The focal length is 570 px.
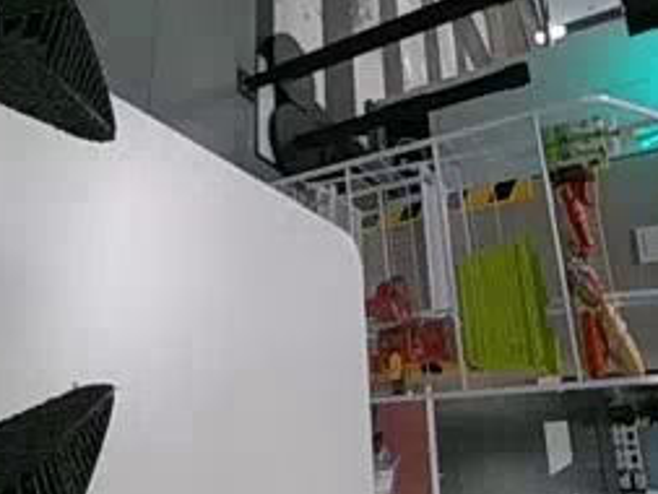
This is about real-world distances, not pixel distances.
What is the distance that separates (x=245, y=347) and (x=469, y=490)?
3458 mm

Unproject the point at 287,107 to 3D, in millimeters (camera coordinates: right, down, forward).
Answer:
(-159, -529, 2161)

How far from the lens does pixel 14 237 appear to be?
267 mm

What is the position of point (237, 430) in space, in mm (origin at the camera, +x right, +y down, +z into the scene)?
(-63, 127, 385)

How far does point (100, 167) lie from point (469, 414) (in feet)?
12.212

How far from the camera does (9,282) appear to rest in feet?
0.856

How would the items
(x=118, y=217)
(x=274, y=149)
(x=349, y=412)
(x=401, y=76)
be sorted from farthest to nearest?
(x=401, y=76) → (x=274, y=149) → (x=349, y=412) → (x=118, y=217)

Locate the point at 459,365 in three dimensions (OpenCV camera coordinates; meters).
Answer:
(0.332, 0.303, 1.433)

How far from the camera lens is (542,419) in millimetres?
5937

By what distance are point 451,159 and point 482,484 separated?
2683 millimetres

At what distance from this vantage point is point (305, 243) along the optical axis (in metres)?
0.511

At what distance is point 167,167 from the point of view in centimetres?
37.0

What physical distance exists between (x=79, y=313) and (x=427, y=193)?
1766mm

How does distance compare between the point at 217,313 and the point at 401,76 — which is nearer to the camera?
the point at 217,313

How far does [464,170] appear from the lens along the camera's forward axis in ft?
6.018

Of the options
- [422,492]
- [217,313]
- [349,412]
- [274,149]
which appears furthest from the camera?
[422,492]

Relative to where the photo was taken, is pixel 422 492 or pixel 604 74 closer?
pixel 604 74

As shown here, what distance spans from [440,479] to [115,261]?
121.92 inches

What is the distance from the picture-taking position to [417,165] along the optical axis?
1.959 meters

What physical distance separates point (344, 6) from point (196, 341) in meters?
2.969

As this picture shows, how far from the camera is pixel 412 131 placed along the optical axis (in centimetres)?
234.6

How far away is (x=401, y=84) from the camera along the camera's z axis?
3230 mm

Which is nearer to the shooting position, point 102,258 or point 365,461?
point 102,258
